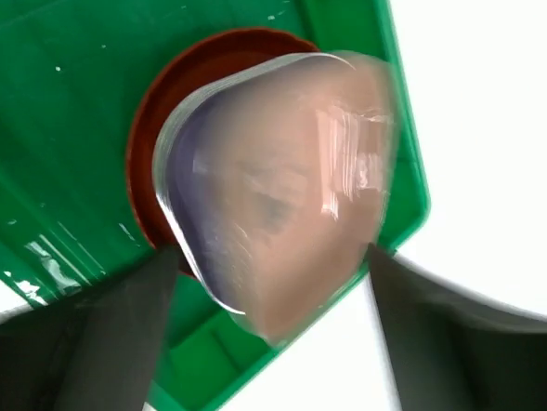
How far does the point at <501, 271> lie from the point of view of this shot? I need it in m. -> Maybe 0.544m.
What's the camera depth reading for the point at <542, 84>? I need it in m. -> It's about 0.451m away.
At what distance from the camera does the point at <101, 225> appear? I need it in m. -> I'd estimate 0.226m.
